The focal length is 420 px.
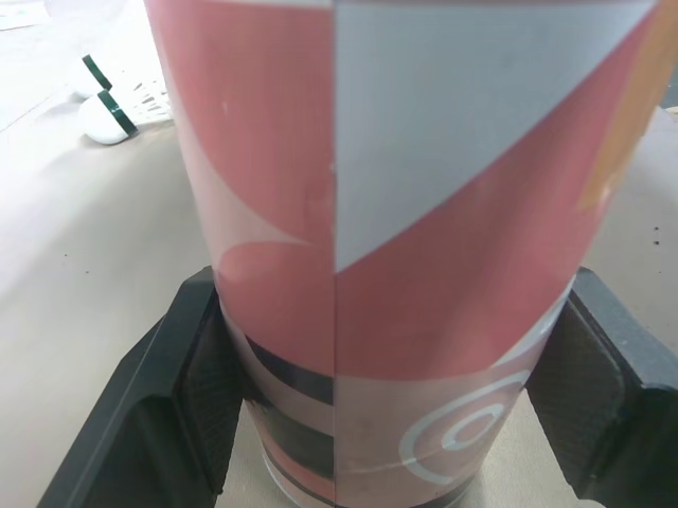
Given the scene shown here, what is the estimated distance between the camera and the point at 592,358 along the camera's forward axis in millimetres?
62

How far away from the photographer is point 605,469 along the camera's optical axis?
2.48 inches

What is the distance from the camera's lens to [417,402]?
2.25 inches

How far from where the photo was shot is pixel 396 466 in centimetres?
6.5

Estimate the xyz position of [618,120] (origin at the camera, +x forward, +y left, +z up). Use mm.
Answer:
(49, -32, 15)

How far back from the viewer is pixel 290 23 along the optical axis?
0.133 feet

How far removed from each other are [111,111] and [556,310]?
9.66 inches

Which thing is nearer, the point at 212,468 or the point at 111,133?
the point at 212,468

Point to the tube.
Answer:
(392, 212)

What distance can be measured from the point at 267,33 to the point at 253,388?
5.3 centimetres

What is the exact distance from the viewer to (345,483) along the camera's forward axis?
0.069 m

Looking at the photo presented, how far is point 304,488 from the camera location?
0.253 feet

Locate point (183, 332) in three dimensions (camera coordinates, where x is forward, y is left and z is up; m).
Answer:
(0.063, 0.024, -0.013)

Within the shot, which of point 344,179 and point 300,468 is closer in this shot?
point 344,179

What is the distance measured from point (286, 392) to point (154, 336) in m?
0.022

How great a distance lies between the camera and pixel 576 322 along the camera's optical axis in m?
0.064

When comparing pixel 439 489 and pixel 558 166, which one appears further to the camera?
pixel 439 489
